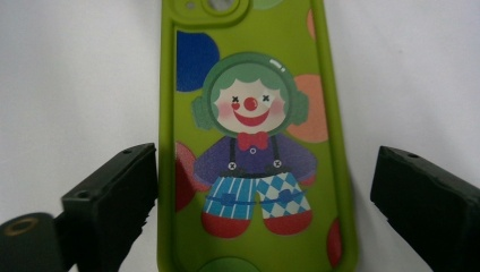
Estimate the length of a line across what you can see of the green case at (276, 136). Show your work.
Real size ~ 7.2 cm
Edges: (160, 136), (341, 136)
Size in pixels = 341 - 160 = 181 px
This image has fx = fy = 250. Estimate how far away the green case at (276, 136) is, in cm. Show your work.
Distance = focal length * real size / size in pixels = 250 * 7.2 / 181 = 9.9 cm
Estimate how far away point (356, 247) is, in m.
0.09
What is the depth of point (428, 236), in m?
0.07
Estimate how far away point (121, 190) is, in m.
0.06
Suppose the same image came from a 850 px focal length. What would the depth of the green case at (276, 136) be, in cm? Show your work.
Distance = focal length * real size / size in pixels = 850 * 7.2 / 181 = 33.8 cm
